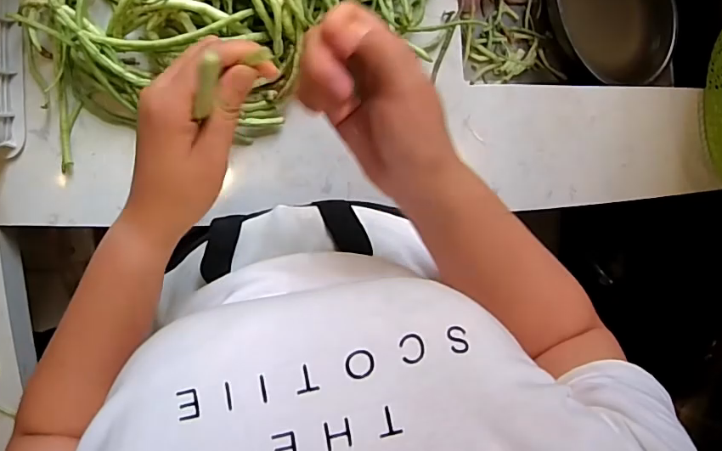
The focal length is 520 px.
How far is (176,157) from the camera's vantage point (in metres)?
0.28

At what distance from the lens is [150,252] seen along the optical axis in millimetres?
298

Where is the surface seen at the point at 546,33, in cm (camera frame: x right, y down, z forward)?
(33.1, -29.8, 79.9)

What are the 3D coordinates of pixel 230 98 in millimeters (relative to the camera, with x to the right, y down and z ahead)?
(-74, -73, 284)

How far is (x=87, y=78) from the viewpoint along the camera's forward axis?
48.7 centimetres

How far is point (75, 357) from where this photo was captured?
0.31 m

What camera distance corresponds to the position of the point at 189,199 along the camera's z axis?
29.2 centimetres

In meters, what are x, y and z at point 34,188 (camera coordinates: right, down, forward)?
(-0.369, -0.035, 0.510)

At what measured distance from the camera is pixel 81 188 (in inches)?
20.51

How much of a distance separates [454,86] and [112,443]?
484mm

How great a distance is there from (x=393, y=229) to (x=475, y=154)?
18.0cm

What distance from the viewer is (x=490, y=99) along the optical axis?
22.51 inches

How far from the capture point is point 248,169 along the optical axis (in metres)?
0.55

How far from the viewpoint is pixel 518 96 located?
575mm
